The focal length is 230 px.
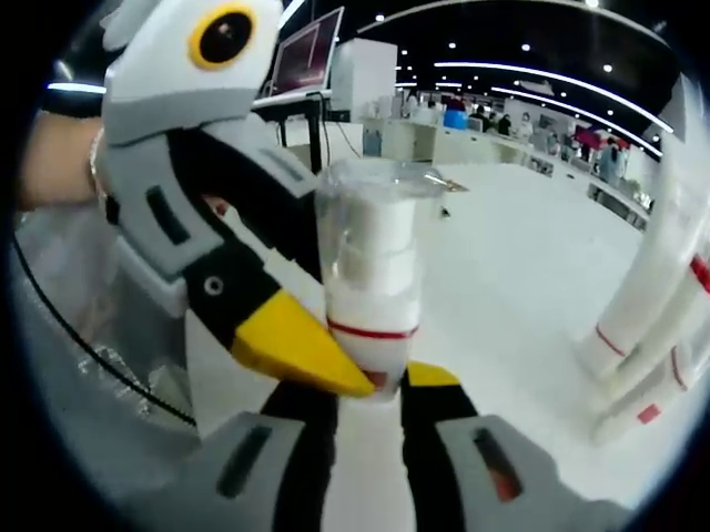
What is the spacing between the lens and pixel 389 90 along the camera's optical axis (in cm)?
355.7

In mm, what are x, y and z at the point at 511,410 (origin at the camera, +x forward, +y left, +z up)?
(103, -92, -96)

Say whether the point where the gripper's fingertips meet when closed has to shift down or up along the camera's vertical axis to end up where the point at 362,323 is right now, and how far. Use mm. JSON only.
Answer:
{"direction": "up", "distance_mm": 36}

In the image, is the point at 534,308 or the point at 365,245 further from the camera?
the point at 534,308

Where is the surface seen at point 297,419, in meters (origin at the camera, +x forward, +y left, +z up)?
(0.058, 0.022, -0.050)

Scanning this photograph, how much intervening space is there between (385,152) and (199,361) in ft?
12.836

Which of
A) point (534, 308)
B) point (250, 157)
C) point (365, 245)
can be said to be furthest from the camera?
point (534, 308)

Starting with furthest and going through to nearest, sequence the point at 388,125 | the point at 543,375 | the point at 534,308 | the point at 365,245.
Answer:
the point at 388,125 → the point at 534,308 → the point at 543,375 → the point at 365,245

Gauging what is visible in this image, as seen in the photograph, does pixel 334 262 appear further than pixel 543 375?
No

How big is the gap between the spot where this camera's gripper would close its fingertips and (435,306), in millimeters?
70

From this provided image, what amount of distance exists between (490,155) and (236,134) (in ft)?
8.870

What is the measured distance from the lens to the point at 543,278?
20.5 centimetres

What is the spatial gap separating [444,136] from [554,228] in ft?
8.812

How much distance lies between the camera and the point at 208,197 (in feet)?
0.333

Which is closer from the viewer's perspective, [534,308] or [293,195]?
[293,195]

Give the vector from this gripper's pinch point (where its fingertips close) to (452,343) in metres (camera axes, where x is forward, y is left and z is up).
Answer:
(0.023, -0.049, -0.004)

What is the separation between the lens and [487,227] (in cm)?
29.4

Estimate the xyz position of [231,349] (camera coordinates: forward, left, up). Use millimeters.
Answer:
(54, 38, -25)

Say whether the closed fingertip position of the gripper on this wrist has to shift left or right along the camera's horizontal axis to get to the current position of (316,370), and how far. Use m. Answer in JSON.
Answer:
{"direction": "left", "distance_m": 0.026}

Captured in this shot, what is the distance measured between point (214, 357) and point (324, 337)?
0.127m

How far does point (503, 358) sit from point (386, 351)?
0.116 metres

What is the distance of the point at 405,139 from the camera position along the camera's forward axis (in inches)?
128.36

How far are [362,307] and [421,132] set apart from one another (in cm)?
387.2

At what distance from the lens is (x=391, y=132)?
3.277 metres

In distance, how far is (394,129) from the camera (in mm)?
3196

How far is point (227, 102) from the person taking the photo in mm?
72

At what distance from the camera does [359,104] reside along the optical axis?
140.02 inches
